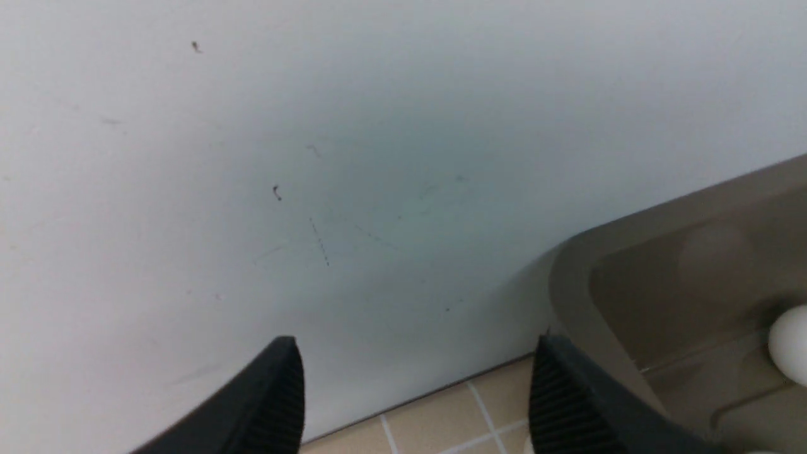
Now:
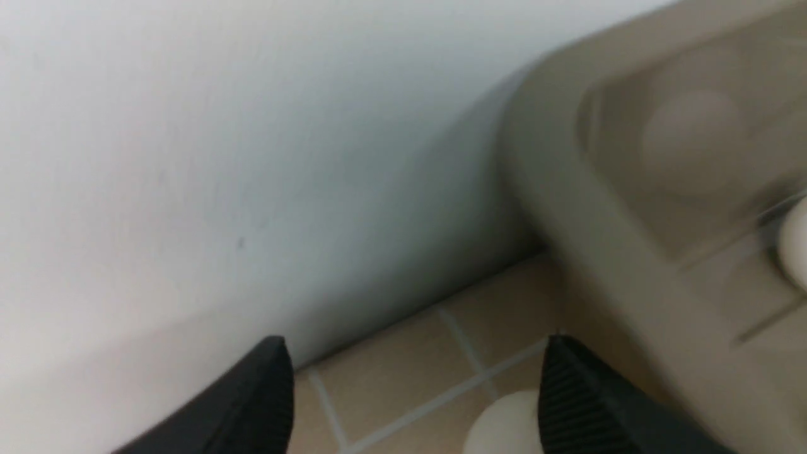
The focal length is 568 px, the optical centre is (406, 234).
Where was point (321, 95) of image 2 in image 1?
[502, 255]
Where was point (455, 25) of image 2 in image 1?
[572, 222]
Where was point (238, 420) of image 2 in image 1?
on the gripper
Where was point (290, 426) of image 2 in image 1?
on the gripper
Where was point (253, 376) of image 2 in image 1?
on the gripper
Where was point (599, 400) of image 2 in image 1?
on the gripper
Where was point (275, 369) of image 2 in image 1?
on the gripper
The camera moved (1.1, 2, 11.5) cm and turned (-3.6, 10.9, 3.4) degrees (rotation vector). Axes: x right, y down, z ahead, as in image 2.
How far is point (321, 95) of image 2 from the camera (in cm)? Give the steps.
Same point in image 1: (502, 255)
Lens distortion: small
With the camera's turn undone = (502, 255) rotated by (3.6, -10.9, -3.4) degrees = (393, 217)
Parallax in y = 217 - 95 = 122 px
Pixels from centre = 217 - 234 = -17 px
Depth = (focal length × move down - pixels from centre × move ahead) / parallax = (568 × 2 - (-17) × 11.5) / 122 = (1136 - (-195.5)) / 122 = 1331.5 / 122 = 10.9 cm
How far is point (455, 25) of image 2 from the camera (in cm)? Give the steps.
Same point in image 1: (572, 222)
Lens distortion: small
With the camera's turn undone = (572, 222) rotated by (3.6, -10.9, -3.4) degrees = (458, 181)
Parallax in y = 181 - 25 = 156 px
Pixels from centre = 181 - 234 = -53 px
Depth = (focal length × move down - pixels from centre × move ahead) / parallax = (568 × 2 - (-53) × 11.5) / 156 = (1136 - (-609.5)) / 156 = 1745.5 / 156 = 11.2 cm
